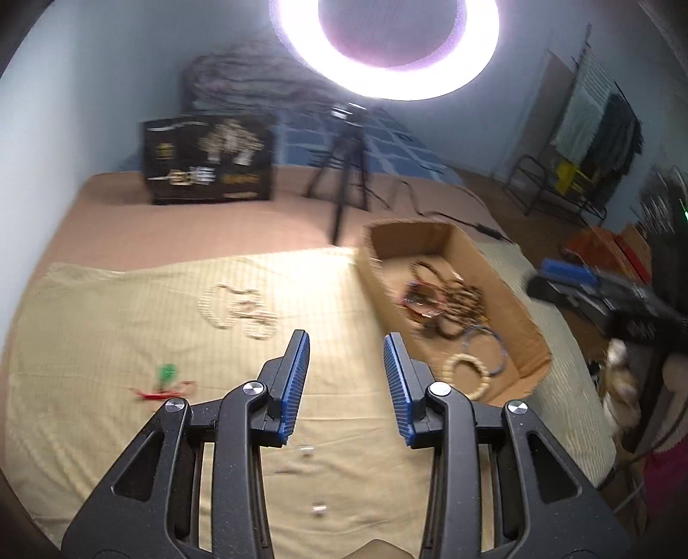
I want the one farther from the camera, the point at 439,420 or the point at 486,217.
That's the point at 486,217.

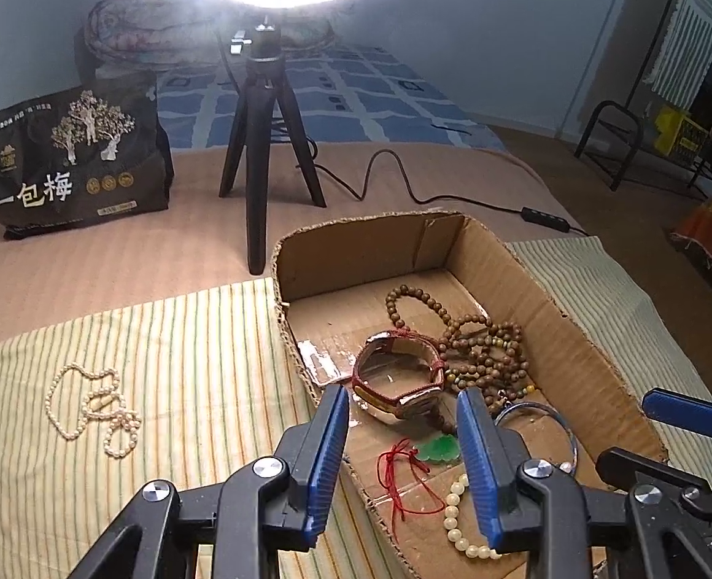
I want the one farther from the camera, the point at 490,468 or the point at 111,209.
That's the point at 111,209.

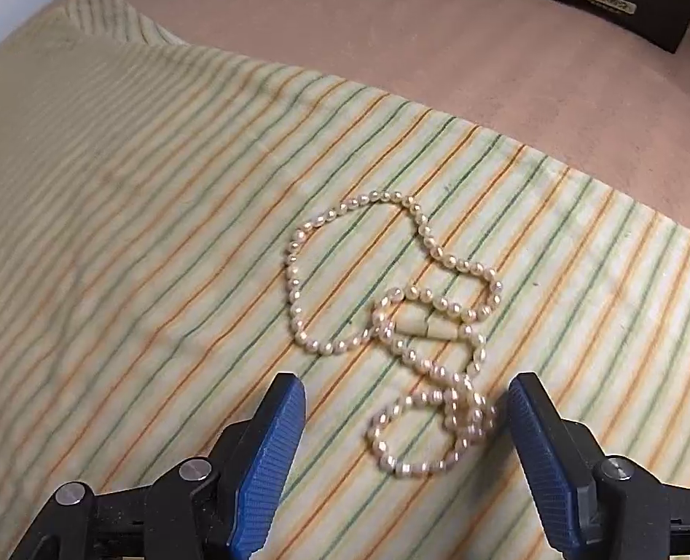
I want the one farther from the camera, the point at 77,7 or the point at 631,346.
That's the point at 77,7.

